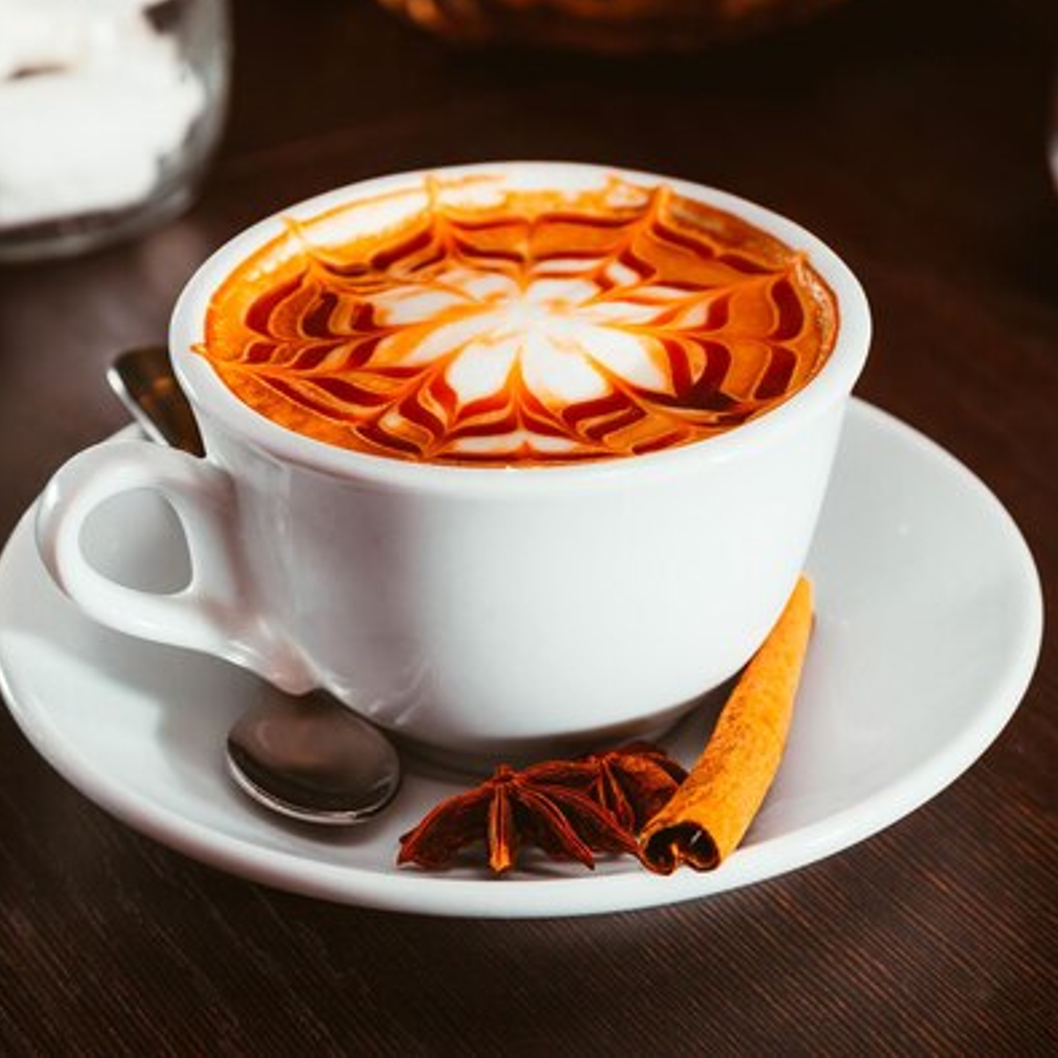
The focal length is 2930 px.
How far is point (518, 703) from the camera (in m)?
0.415
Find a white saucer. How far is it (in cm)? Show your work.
Location: (826, 796)
Edge pixels: (46, 756), (1035, 652)
Apparent span = √((1035 - 46)² + (756 - 652)²) = 994 px
Actual span ≈ 14.5 cm
Distance = focal length × actual span / apparent span = 2930 × 14.5 / 994 = 42.7 cm
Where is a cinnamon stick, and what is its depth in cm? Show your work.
Location: (735, 753)
Edge pixels: (668, 874), (810, 587)
Apparent span = √((810 - 668)² + (874 - 587)²) = 320 px
Actual span ≈ 4.4 cm
Distance = focal length × actual span / apparent span = 2930 × 4.4 / 320 = 40.3 cm
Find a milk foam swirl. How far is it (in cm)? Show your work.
Location: (520, 325)
Edge pixels: (204, 341), (831, 314)
Apparent span = √((831 - 204)² + (341 - 314)²) = 628 px
Actual span ≈ 9.3 cm
Distance = focal length × actual span / apparent span = 2930 × 9.3 / 628 = 43.4 cm
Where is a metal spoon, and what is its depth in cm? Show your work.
Location: (277, 727)
Edge pixels: (127, 352), (341, 823)
Apparent span = √((341 - 127)² + (823 - 352)²) = 517 px
Actual span ≈ 7.5 cm
Distance = focal length × actual span / apparent span = 2930 × 7.5 / 517 = 42.5 cm
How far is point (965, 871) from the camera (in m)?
0.424
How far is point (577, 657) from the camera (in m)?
0.410
